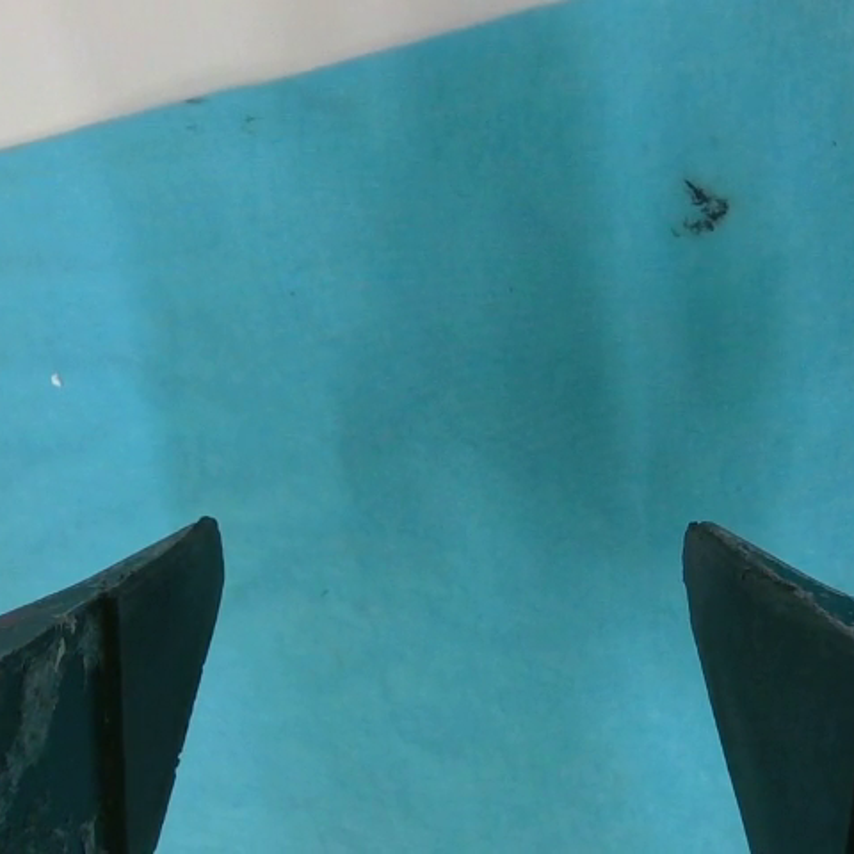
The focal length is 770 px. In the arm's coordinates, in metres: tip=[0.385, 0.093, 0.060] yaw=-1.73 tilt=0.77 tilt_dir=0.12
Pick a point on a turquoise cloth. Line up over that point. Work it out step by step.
Turquoise cloth: pixel (390, 292)
Going straight down, the gripper lands at: (499, 492)
Gap right in the image ≈ -0.027 m
Gap up in the image ≈ 0.048 m
Image right, in the arm's axes = (cos(yaw), sin(yaw)) = (cos(-1.73), sin(-1.73)) = (-0.159, -0.987)
Image up, in the arm's axes = (-sin(yaw), cos(yaw)) = (0.987, -0.159)
Move = gap right × image right + gap up × image up = -0.027 × (-0.159, -0.987) + 0.048 × (0.987, -0.159) = (0.052, 0.019) m
Target = tip + move = (0.385, 0.093) + (0.052, 0.019) = (0.437, 0.112) m
Length of the move = √(0.052² + 0.019²) = 0.055 m
Lined up before the move (within 0.02 m)? 0.055 ≥ 0.02, so no
